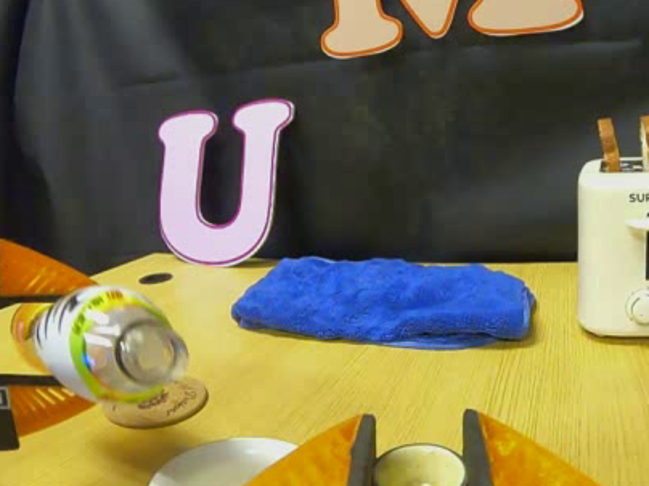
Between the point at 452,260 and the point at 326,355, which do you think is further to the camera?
the point at 452,260

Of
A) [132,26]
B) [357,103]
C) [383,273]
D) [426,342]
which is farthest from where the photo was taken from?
[132,26]

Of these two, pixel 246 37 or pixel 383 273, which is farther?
pixel 246 37

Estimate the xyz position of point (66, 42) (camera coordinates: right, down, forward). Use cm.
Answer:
(-65.9, -52.5, 105.1)

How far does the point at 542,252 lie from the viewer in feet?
2.261

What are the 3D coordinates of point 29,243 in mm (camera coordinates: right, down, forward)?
(-807, 18, 1224)

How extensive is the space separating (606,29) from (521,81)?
0.474 feet

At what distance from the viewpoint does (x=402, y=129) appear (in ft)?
2.382

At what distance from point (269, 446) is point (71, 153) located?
1.071m

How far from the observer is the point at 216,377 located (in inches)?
18.06

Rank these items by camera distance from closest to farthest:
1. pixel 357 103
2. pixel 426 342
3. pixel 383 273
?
pixel 426 342 → pixel 383 273 → pixel 357 103

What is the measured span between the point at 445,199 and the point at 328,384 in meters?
0.417

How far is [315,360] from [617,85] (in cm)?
53.2

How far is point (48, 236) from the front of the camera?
47.94 inches

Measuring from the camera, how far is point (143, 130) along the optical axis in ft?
3.183

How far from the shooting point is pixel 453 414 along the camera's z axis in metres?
0.350

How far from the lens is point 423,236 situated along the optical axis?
2.558 ft

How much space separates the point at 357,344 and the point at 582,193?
27.4 cm

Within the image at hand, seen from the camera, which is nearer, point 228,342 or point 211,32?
point 228,342

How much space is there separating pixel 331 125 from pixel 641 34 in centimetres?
48.4

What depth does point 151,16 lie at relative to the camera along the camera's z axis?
901 mm

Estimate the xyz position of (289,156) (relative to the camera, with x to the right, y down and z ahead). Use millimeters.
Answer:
(-60, -161, 833)

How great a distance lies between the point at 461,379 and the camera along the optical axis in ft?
1.311
